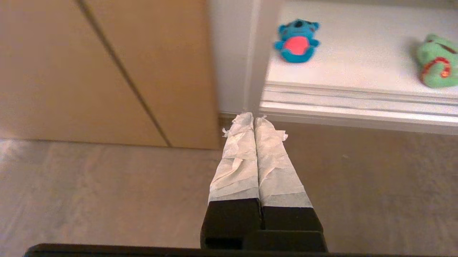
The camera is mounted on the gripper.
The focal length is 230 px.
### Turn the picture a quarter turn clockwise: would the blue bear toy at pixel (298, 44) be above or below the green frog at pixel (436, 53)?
above

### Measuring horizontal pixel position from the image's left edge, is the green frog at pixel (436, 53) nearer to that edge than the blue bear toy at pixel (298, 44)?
no

